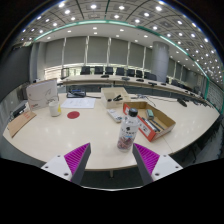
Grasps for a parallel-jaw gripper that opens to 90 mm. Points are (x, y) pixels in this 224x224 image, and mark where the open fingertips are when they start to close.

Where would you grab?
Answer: [[125, 114], [142, 121]]

